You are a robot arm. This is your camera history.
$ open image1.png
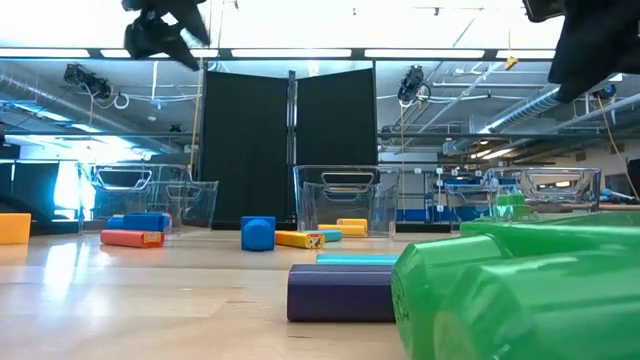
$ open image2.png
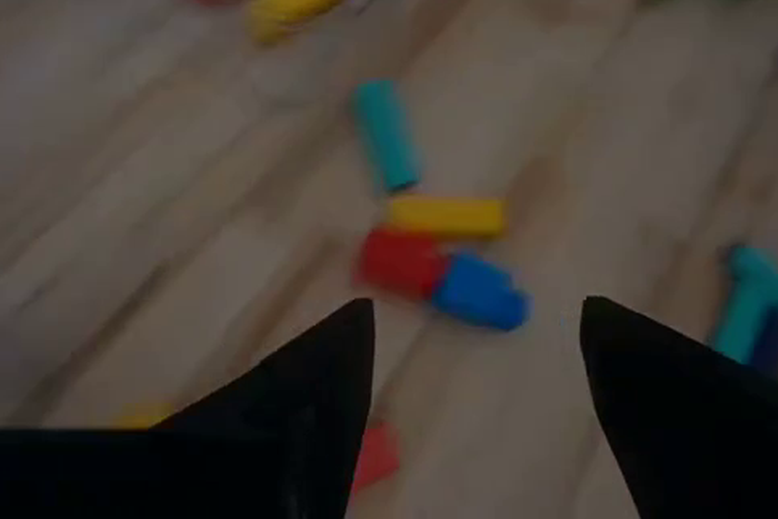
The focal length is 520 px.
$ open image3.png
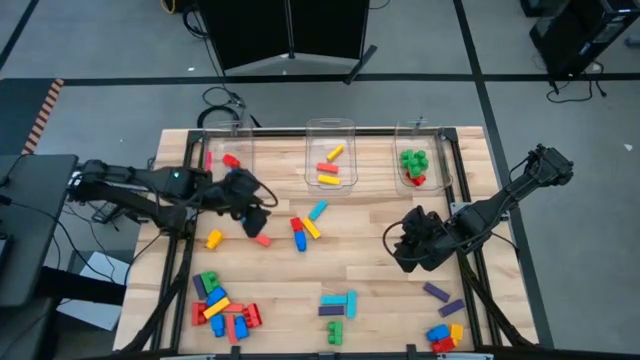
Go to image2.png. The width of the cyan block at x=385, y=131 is 33 mm.
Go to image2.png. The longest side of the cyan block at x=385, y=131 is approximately 80 mm.
